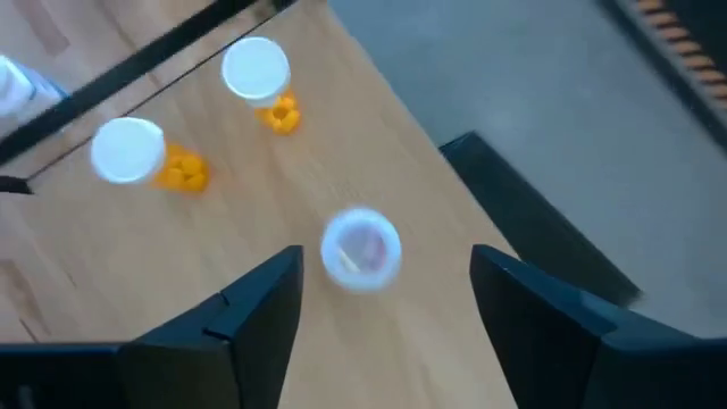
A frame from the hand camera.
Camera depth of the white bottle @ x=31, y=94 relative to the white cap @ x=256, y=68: farther.
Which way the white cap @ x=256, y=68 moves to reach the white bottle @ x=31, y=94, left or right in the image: left.
